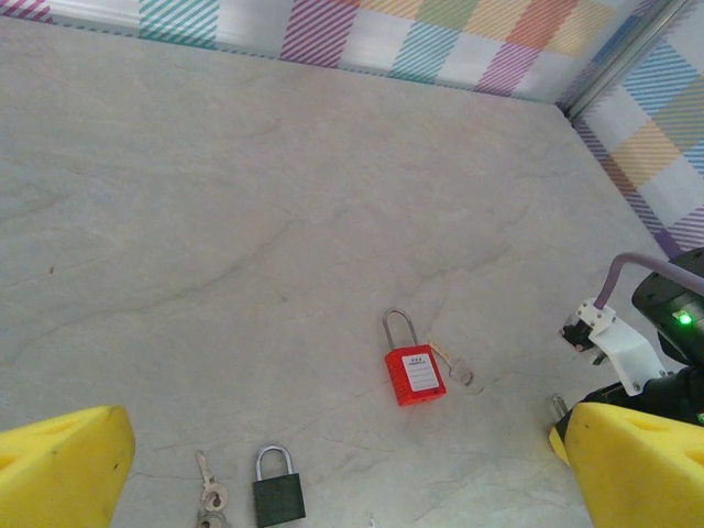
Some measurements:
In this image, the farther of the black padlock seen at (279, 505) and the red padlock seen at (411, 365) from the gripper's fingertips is the red padlock.
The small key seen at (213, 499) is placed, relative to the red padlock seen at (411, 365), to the left in this shot.
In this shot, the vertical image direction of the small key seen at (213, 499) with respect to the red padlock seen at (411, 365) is down.
